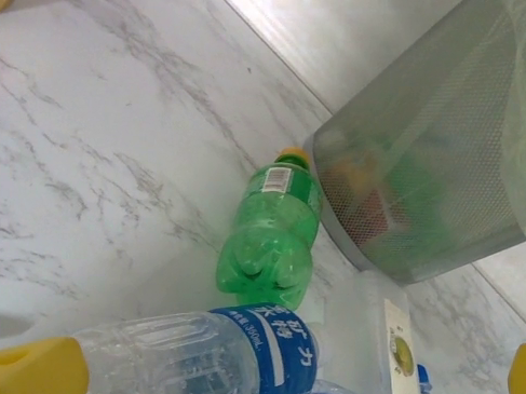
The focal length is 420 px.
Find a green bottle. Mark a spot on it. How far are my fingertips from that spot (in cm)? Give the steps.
Where the fingertips would meet: pixel (297, 363), depth ≈ 9.5 cm
Green bottle: pixel (265, 262), depth ≈ 25.6 cm
Forward = object depth − fingertip depth = 25.6 − 9.5 = 16.1 cm
Right of the fingertips ≈ -1.8 cm
Down from the fingertips ≈ -1.1 cm
Straight-line distance = √(forward² + right² + down²) = √(16.1² + (-1.8)² + (-1.1)²) = 16.2 cm
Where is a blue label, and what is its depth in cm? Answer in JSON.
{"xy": [281, 340], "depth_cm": 21.4}
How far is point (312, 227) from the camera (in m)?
0.297
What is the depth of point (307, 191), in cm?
30.9
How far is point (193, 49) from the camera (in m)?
0.409
